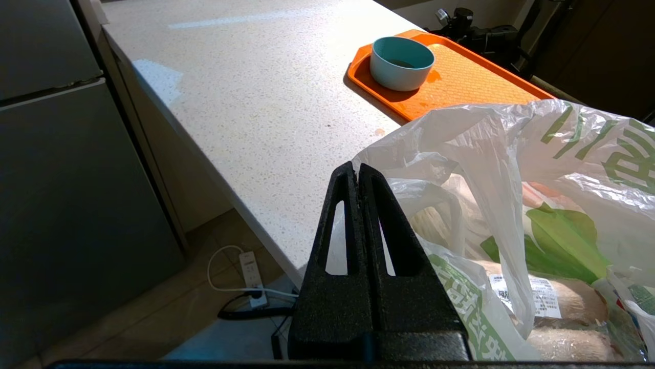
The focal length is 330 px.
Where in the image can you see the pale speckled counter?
(266, 103)

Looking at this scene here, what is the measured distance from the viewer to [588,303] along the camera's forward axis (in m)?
0.268

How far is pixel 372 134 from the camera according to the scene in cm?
41.6

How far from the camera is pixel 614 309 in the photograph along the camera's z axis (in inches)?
10.50
